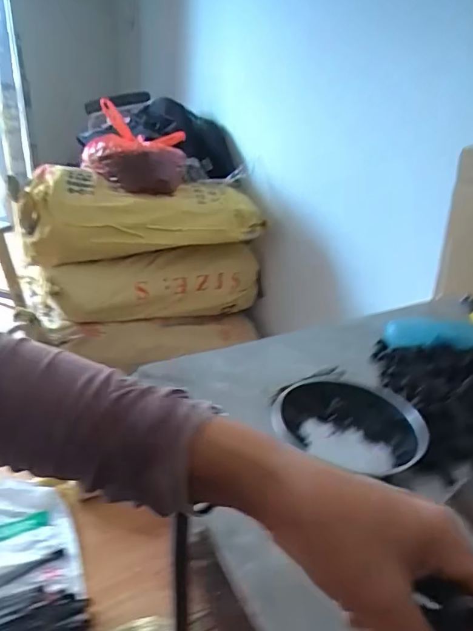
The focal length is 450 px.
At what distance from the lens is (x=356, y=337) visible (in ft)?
2.123

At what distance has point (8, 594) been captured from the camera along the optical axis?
3.511 ft

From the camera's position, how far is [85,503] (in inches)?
52.01

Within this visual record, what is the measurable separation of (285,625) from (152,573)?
99.7 cm

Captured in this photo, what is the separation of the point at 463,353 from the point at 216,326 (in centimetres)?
87.4

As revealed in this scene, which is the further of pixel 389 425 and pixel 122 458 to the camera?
pixel 389 425

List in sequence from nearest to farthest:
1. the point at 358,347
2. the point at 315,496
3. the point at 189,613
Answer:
the point at 315,496 < the point at 358,347 < the point at 189,613

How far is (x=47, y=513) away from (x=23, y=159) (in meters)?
2.011

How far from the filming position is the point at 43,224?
3.812ft

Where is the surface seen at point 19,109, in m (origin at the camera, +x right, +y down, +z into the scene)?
(-1.155, -1.097, 2.420)

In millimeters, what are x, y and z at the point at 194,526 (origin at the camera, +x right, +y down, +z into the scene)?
(-116, 578, 1245)

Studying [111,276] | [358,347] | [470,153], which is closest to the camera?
[358,347]

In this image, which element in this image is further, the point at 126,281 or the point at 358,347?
the point at 126,281

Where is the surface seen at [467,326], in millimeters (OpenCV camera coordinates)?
(331, 15, 652)

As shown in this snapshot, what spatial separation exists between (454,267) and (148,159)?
812mm

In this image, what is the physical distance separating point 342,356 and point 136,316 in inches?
31.90

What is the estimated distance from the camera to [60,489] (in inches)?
52.99

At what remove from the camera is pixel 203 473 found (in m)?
0.228

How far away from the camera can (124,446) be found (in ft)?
0.796

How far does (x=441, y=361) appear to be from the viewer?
0.590m

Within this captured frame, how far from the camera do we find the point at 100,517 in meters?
1.296

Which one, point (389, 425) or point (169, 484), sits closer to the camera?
point (169, 484)

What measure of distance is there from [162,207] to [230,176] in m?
0.288
